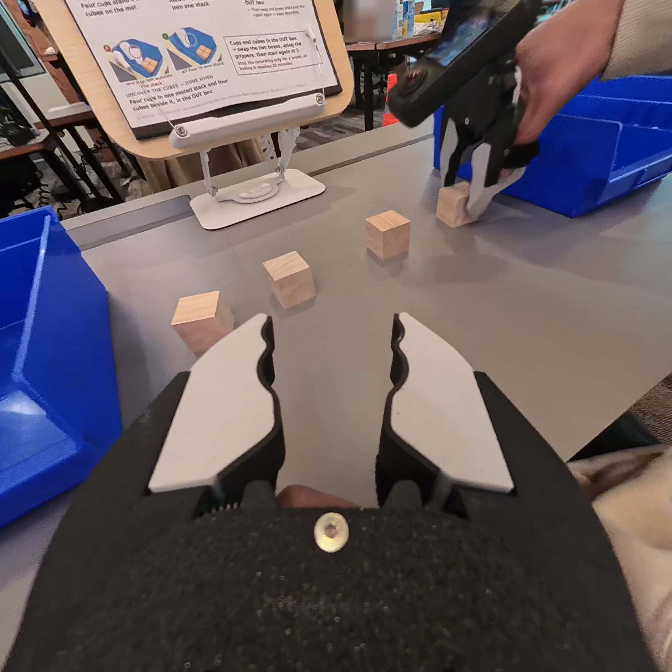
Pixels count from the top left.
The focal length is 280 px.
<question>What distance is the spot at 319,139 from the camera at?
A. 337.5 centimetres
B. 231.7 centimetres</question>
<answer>A.</answer>
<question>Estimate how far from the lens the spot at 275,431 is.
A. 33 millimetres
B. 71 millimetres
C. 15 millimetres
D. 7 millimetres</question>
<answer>B.</answer>
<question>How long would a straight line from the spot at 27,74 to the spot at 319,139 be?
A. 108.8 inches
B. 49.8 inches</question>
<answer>A.</answer>
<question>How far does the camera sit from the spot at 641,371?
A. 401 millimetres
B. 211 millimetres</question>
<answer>B.</answer>
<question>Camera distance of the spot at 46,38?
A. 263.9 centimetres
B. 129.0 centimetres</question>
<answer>A.</answer>
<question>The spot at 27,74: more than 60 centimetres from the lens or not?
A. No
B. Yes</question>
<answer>B.</answer>
